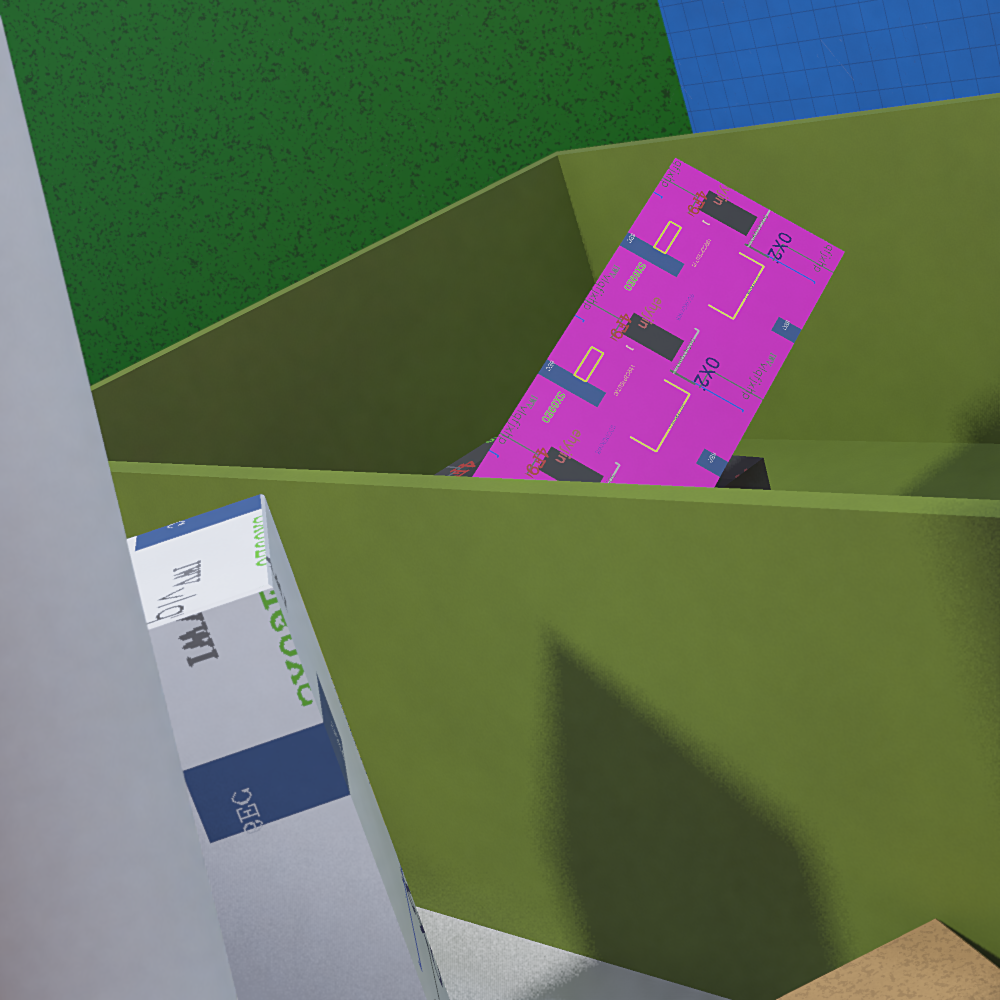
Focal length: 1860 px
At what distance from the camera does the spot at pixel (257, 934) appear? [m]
0.454 m
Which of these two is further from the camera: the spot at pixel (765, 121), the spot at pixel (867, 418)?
the spot at pixel (765, 121)
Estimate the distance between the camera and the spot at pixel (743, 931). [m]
0.546 m
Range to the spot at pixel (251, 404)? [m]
0.870 m
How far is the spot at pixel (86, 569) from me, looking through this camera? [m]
0.283 m
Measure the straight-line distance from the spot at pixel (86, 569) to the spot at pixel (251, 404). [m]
0.592 m
